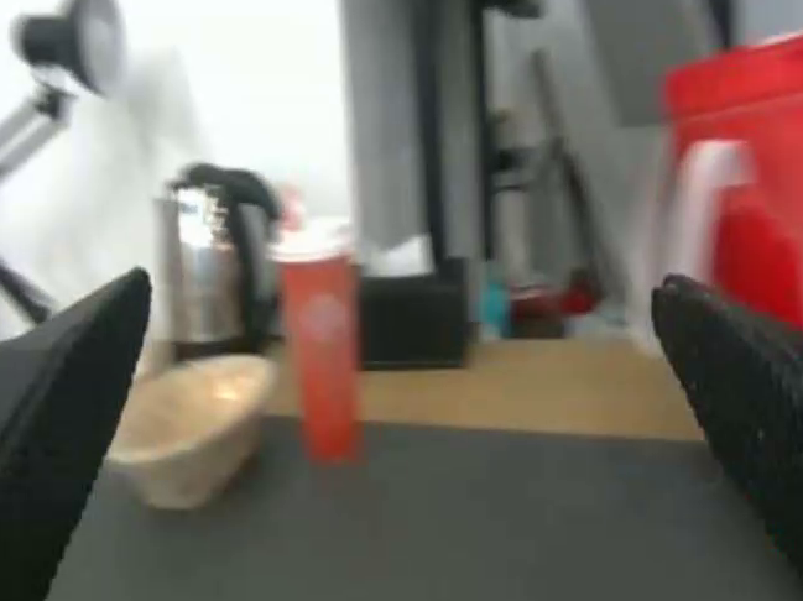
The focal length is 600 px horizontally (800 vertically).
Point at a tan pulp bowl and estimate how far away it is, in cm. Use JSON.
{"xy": [165, 413], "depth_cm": 67.0}
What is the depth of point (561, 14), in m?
2.930
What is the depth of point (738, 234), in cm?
38.6
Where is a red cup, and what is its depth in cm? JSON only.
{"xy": [318, 275], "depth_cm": 59.6}
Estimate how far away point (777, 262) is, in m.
0.364
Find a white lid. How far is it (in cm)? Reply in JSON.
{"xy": [326, 238], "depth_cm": 60.3}
